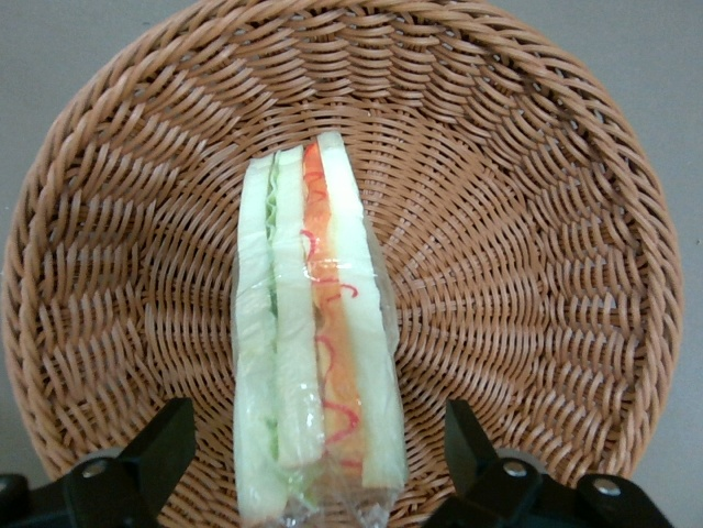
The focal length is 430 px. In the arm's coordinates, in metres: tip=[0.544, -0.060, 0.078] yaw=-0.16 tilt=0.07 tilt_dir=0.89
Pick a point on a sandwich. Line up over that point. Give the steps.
Sandwich: pixel (315, 363)
Where the gripper would land: (322, 406)
Offset right in the image ≈ -0.001 m
Offset up in the image ≈ 0.028 m
Image right, in the arm's axes = (cos(yaw), sin(yaw)) = (cos(-0.16), sin(-0.16)) = (0.987, -0.159)
Image up, in the arm's axes = (-sin(yaw), cos(yaw)) = (0.159, 0.987)
Move = offset right · image right + offset up · image up = -0.001 · (0.987, -0.159) + 0.028 · (0.159, 0.987) = (0.003, 0.028) m
Target = tip + move = (0.544, -0.060) + (0.003, 0.028) = (0.547, -0.032) m
Distance to move = √(0.003² + 0.028²) = 0.028 m
Already lined up (within 0.02 m)? 0.028 ≥ 0.02, so no
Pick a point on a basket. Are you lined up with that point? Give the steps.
Basket: pixel (527, 252)
Where the gripper would land: (322, 406)
Offset right in the image ≈ 0.107 m
Offset up in the image ≈ 0.055 m
Image right, in the arm's axes = (cos(yaw), sin(yaw)) = (cos(-0.16), sin(-0.16)) = (0.987, -0.159)
Image up, in the arm's axes = (-sin(yaw), cos(yaw)) = (0.159, 0.987)
Move = offset right · image right + offset up · image up = 0.107 · (0.987, -0.159) + 0.055 · (0.159, 0.987) = (0.114, 0.037) m
Target = tip + move = (0.544, -0.060) + (0.114, 0.037) = (0.658, -0.023) m
Distance to move = √(0.114² + 0.037²) = 0.120 m
Lined up (within 0.02 m)? 0.120 ≥ 0.02, so no
